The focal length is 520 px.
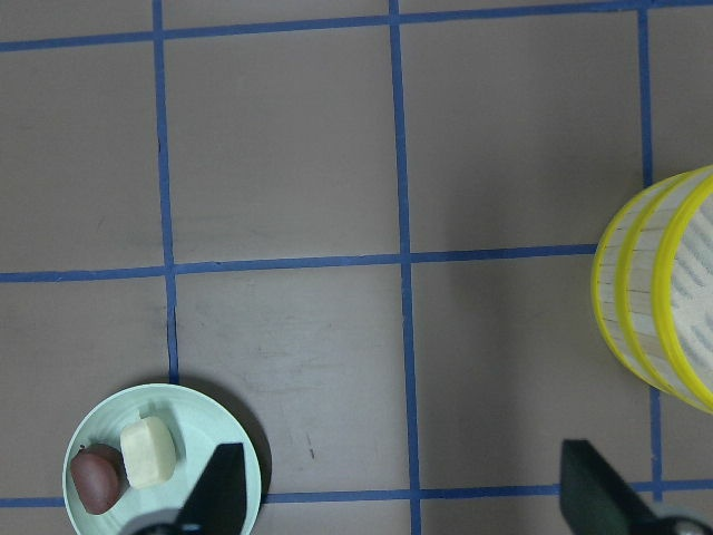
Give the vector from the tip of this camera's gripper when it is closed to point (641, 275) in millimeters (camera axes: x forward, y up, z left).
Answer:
(252, 51, -213)

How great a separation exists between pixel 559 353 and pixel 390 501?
0.227 m

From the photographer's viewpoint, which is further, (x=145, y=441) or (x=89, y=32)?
(x=89, y=32)

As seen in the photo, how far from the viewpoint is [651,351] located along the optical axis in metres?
0.413

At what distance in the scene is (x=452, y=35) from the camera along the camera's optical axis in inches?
20.29

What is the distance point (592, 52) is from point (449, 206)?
0.677 ft

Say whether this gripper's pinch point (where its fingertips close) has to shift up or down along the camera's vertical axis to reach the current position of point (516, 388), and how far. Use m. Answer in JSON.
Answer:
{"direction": "down", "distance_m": 0.064}

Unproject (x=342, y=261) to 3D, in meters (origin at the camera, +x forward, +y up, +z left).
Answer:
(0.524, 0.005, 0.019)

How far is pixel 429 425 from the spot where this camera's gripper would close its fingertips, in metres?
0.380

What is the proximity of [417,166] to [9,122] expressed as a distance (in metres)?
0.429

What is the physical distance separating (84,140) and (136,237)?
4.53 inches

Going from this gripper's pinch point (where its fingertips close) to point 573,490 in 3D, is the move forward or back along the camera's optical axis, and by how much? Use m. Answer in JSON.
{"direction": "back", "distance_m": 0.023}

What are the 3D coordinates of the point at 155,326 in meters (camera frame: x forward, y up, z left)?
(0.535, -0.062, 0.214)

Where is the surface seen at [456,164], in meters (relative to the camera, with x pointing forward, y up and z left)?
(0.517, 0.103, -0.095)

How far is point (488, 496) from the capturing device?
52.0 centimetres

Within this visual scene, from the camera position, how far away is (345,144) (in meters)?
0.523

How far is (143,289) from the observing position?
0.535 meters

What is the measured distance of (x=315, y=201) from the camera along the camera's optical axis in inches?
20.66

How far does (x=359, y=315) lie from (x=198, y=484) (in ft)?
1.321

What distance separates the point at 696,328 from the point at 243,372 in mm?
417

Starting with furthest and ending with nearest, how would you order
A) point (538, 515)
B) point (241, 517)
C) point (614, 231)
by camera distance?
point (538, 515), point (614, 231), point (241, 517)

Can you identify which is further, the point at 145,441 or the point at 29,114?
the point at 29,114

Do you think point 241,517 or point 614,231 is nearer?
point 241,517

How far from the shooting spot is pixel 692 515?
1.675 ft

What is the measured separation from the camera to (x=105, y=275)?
21.12 inches

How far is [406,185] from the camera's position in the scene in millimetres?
520

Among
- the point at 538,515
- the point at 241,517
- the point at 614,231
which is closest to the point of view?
the point at 241,517
